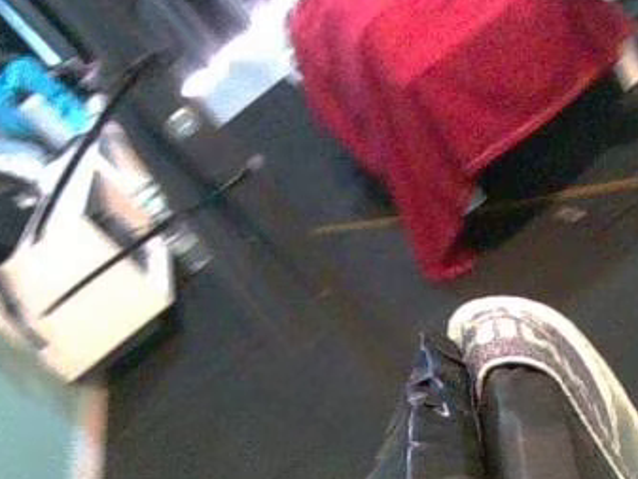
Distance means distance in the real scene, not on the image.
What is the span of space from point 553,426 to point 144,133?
26.3 centimetres

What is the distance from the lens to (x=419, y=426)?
7.5 centimetres

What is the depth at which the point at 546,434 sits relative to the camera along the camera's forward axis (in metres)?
0.071

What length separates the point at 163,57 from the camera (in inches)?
12.03

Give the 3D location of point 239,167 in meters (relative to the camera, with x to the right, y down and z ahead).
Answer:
(-0.032, -0.029, 0.316)

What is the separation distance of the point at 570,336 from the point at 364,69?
49.71 inches

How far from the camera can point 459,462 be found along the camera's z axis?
2.77 inches

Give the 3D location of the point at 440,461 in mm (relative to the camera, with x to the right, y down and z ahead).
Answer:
(11, 21, 71)

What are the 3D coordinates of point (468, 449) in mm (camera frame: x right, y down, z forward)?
(15, 20, 72)

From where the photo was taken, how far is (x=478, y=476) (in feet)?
0.228

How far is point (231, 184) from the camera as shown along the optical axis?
31.5 cm

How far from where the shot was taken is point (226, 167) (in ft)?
1.029

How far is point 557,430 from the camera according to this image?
0.072m

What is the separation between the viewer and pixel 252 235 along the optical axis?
12.78 inches

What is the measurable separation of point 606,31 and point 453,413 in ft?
4.293
